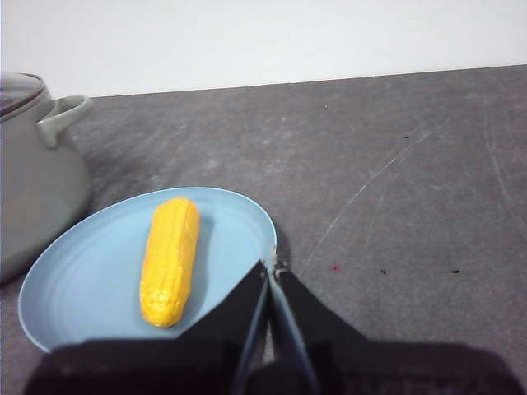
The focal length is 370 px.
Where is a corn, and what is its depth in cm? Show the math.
Position in the image: (170, 259)
Edge pixels: (144, 258), (193, 265)
Size in the image = √((193 - 144)² + (265 - 258)²) = 49 px
Actual size ≈ 3.6 cm
Depth = focal length · actual size / size in the image = 370 · 3.6 / 49 = 27.2 cm
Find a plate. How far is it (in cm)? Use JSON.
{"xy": [74, 289], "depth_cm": 30.0}
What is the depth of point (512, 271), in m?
0.275
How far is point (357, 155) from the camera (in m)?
0.456
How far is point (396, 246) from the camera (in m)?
0.311
